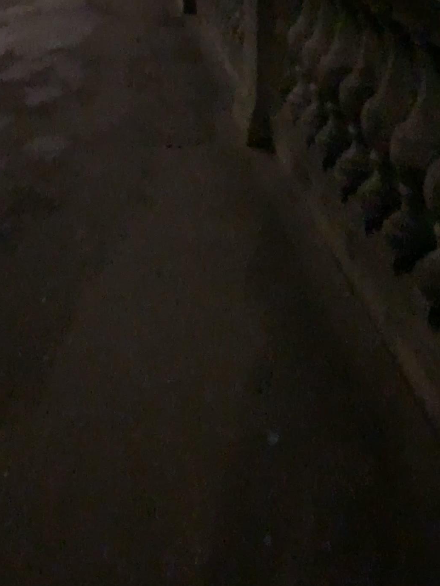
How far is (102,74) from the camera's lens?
4.56 meters

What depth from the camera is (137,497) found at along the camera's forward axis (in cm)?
161

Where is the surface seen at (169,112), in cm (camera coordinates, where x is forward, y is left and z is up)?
(392, 29, 104)

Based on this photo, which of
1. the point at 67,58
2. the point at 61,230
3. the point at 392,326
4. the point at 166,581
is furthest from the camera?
the point at 67,58

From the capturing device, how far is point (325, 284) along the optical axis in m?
2.34

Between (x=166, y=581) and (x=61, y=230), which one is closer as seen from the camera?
(x=166, y=581)

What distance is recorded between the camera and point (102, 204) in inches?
115

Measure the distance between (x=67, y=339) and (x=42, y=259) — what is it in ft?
1.73

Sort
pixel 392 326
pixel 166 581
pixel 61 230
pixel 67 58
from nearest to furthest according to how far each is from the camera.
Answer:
pixel 166 581 < pixel 392 326 < pixel 61 230 < pixel 67 58

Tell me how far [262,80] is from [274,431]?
6.73ft

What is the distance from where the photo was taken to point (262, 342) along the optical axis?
208 centimetres

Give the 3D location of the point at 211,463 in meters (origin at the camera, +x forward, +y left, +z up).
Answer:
(1.69, 0.02, -0.42)

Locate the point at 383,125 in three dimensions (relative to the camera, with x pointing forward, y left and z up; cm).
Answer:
(216, -52, 54)

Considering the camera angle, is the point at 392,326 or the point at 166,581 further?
the point at 392,326

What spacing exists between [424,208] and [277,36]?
1.62m

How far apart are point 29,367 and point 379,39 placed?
148cm

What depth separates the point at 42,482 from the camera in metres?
1.66

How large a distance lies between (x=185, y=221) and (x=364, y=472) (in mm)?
1417

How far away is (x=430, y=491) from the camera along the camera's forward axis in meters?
1.59

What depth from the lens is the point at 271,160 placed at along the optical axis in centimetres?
327

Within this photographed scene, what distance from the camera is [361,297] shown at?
2.22m

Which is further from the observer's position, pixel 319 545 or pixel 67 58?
pixel 67 58

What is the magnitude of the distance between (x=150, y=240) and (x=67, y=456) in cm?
110
